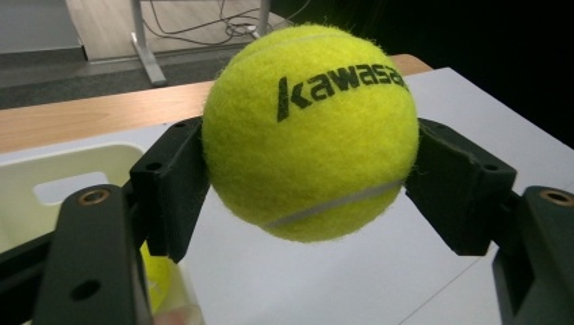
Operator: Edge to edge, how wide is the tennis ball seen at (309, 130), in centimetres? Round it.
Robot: 6 cm
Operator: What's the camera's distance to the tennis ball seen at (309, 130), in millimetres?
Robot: 74 mm
